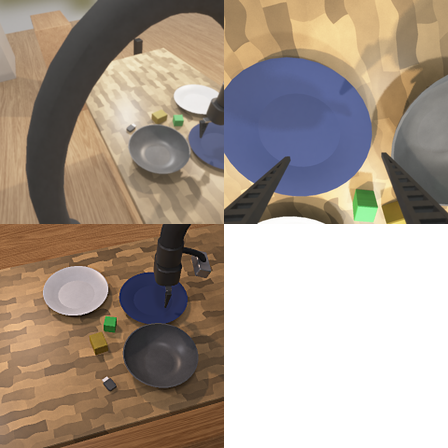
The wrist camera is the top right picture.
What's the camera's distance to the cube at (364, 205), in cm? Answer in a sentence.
The distance between the lens and the cube at (364, 205) is 20.5 cm.
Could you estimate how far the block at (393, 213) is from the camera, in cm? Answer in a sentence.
The distance between the lens and the block at (393, 213) is 22.2 cm.
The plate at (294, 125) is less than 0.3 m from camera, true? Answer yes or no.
yes
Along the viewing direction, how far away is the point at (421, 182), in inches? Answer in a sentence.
The camera is separated from the point at (421, 182) by 7.6 in.
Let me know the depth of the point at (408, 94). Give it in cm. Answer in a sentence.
The depth of the point at (408, 94) is 18.3 cm.
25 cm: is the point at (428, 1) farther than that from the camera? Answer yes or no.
no
